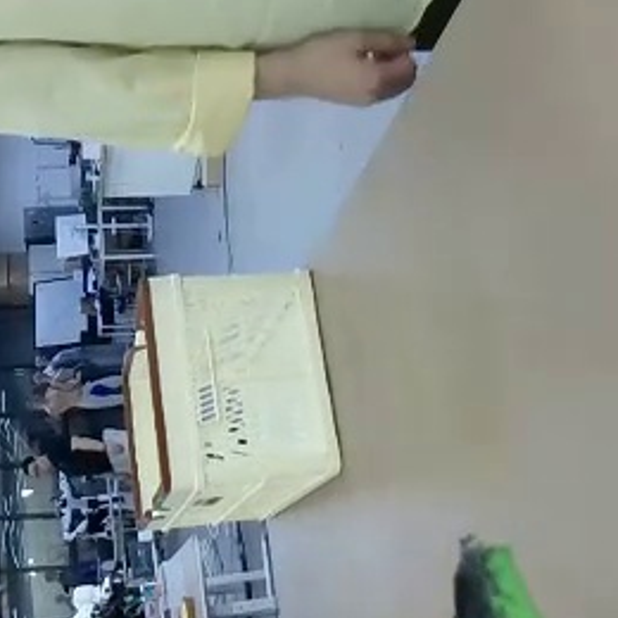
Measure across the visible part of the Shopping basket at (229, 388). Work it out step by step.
Real size ≈ 19.5 cm
Opposite edges: (163, 402), (332, 396)
Apparent size = √((332 − 163)² + (402 − 396)²) = 169 px
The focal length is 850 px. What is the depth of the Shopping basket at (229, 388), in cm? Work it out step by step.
Depth = focal length × real size / apparent size = 850 × 19.5 / 169 = 98.1 cm
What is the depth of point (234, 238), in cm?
519.6
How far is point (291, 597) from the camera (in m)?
1.201
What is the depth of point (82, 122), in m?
0.707
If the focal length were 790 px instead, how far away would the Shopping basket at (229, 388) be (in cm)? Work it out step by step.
Depth = focal length × real size / apparent size = 790 × 19.5 / 169 = 91.2 cm
